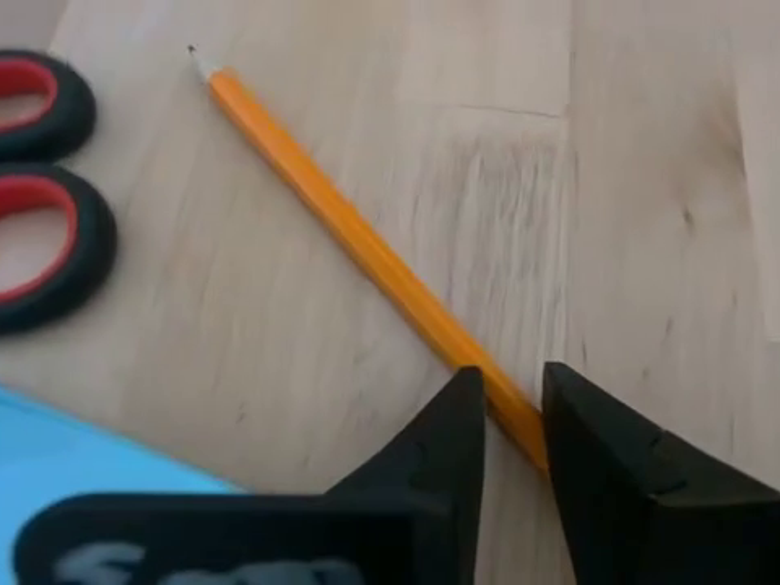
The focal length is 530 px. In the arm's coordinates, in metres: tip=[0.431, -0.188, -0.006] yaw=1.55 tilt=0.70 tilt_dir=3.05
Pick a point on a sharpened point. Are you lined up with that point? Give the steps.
Sharpened point: pixel (197, 59)
Spot straight below the gripper: (509, 384)
Error right in the picture ≈ -0.074 m
Error up in the picture ≈ 0.075 m
Picture right, in the arm's axes = (cos(yaw), sin(yaw)) = (cos(1.55), sin(1.55)) = (0.021, 1.000)
Picture up, in the arm's axes = (-sin(yaw), cos(yaw)) = (-1.000, 0.021)
Move = error right × picture right + error up × picture up = -0.074 × (0.021, 1.000) + 0.075 × (-1.000, 0.021) = (-0.077, -0.072) m
Goal = tip + move = (0.431, -0.188) + (-0.077, -0.072) = (0.354, -0.260) m
Distance to move = √((-0.077)² + (-0.072)²) = 0.105 m
Lined up (within 0.02 m)? 0.105 ≥ 0.02, so no
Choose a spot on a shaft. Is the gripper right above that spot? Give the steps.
Shaft: pixel (446, 330)
Spot straight below the gripper: (509, 384)
Error right in the picture ≈ -0.014 m
Error up in the picture ≈ 0.010 m
Picture right, in the arm's axes = (cos(yaw), sin(yaw)) = (cos(1.55), sin(1.55)) = (0.021, 1.000)
Picture up, in the arm's axes = (-sin(yaw), cos(yaw)) = (-1.000, 0.021)
Move = error right × picture right + error up × picture up = -0.014 × (0.021, 1.000) + 0.010 × (-1.000, 0.021) = (-0.010, -0.014) m
Goal = tip + move = (0.431, -0.188) + (-0.010, -0.014) = (0.421, -0.202) m
Distance to move = √((-0.010)² + (-0.014)²) = 0.017 m
Lined up (within 0.02 m)? 0.017 < 0.02, so yes
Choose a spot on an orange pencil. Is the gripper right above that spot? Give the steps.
Orange pencil: pixel (327, 212)
Spot straight below the gripper: (509, 384)
Error right in the picture ≈ -0.040 m
Error up in the picture ≈ 0.035 m
Picture right, in the arm's axes = (cos(yaw), sin(yaw)) = (cos(1.55), sin(1.55)) = (0.021, 1.000)
Picture up, in the arm's axes = (-sin(yaw), cos(yaw)) = (-1.000, 0.021)
Move = error right × picture right + error up × picture up = -0.040 × (0.021, 1.000) + 0.035 × (-1.000, 0.021) = (-0.036, -0.039) m
Goal = tip + move = (0.431, -0.188) + (-0.036, -0.039) = (0.395, -0.227) m
Distance to move = √((-0.036)² + (-0.039)²) = 0.053 m
Lined up (within 0.02 m)? 0.053 ≥ 0.02, so no
